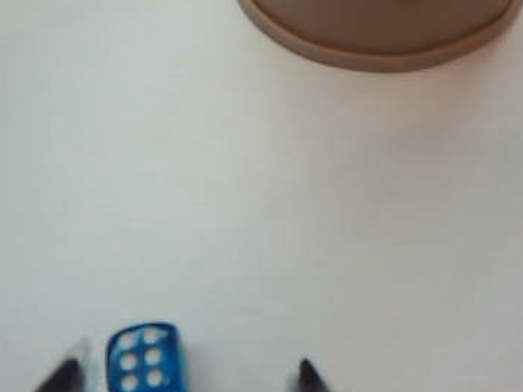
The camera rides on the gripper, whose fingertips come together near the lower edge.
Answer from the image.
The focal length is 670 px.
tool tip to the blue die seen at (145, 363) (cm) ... 1.2
